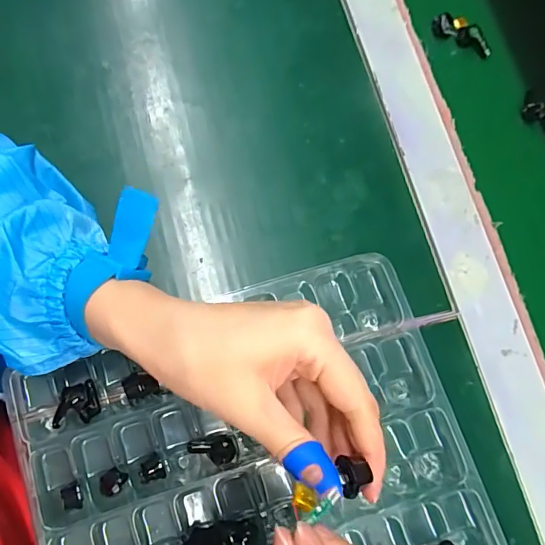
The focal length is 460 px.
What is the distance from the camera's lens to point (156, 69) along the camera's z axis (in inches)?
14.16

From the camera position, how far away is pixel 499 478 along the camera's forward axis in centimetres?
30.2

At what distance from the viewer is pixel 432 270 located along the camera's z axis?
34.0 centimetres

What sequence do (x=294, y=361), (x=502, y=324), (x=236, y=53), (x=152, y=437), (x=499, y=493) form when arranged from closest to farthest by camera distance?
(x=294, y=361) → (x=152, y=437) → (x=499, y=493) → (x=502, y=324) → (x=236, y=53)

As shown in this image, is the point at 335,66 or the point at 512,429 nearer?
the point at 512,429

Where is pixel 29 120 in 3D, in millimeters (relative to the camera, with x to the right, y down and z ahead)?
(-178, -110, 327)

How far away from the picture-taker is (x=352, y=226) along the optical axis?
34.1 centimetres

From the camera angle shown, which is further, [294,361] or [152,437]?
[152,437]

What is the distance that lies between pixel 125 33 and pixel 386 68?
204 millimetres

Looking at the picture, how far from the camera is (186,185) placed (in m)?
0.334

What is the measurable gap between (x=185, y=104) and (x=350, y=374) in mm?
254

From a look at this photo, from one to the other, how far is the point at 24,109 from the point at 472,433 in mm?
387

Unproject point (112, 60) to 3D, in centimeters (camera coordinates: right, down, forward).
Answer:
(-12.4, -16.0, 35.4)

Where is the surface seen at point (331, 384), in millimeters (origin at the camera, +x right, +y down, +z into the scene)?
(24, 48, 192)

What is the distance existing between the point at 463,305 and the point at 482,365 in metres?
0.042

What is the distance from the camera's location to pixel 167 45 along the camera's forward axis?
37.0 cm

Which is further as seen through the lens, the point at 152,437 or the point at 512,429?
the point at 512,429

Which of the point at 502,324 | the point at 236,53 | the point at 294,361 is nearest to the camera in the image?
the point at 294,361

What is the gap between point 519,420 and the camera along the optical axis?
1.036 feet

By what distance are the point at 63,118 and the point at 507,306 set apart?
0.346 m

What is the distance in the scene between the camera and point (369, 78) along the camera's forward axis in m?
0.381

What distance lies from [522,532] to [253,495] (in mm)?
172

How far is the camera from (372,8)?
0.398 m
